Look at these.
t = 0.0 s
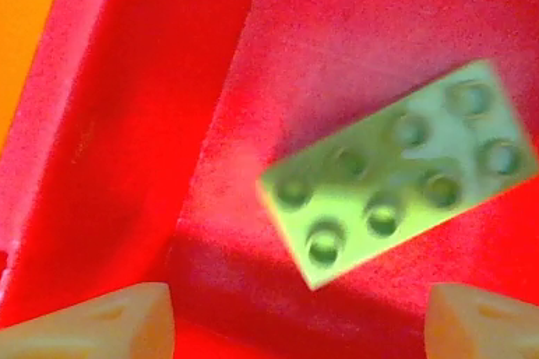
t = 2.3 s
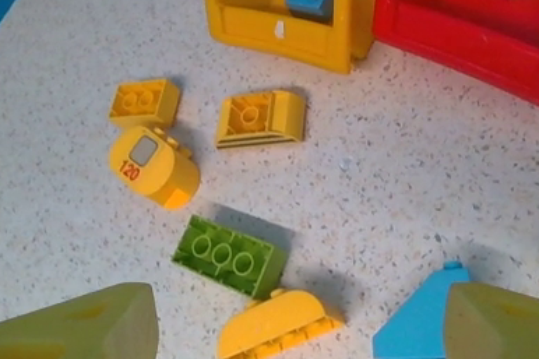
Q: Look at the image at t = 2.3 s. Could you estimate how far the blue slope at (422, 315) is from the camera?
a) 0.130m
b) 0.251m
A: b)
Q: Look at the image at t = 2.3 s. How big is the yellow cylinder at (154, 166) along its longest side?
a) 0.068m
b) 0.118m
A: a)
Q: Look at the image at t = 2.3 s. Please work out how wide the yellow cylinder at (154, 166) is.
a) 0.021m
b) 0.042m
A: b)
